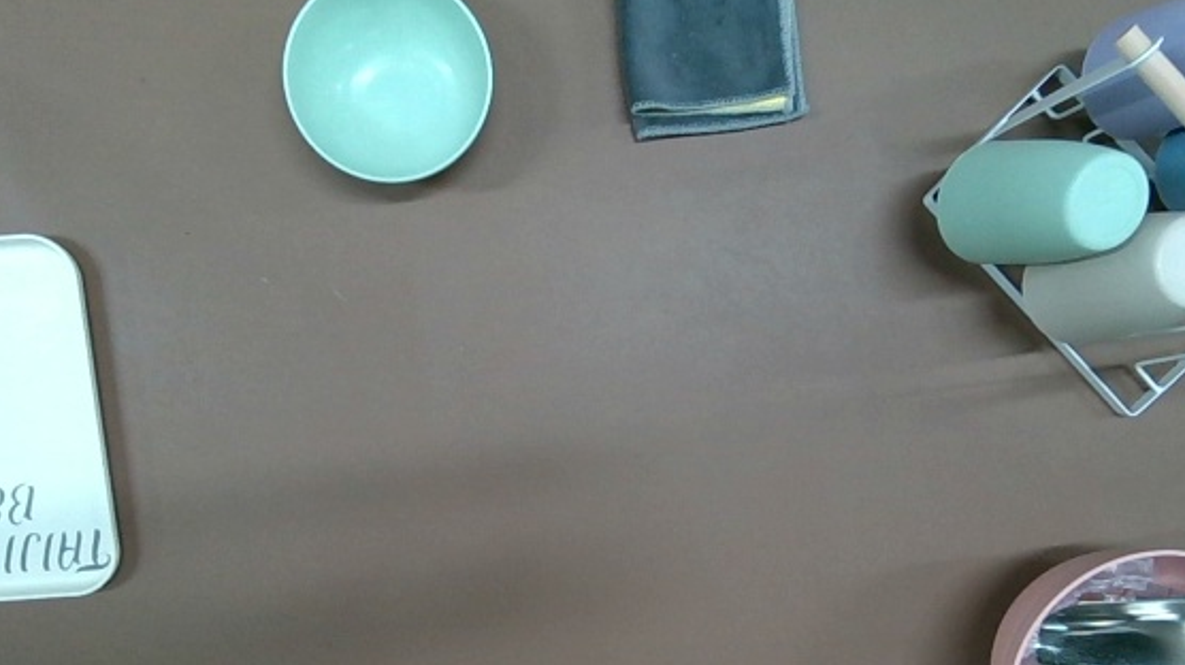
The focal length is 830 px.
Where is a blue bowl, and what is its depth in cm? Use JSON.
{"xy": [384, 54], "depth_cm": 56.8}
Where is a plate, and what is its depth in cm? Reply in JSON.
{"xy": [20, 527], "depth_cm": 61.5}
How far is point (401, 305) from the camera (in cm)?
60.1
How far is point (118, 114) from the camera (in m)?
0.585
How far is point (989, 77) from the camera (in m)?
0.584
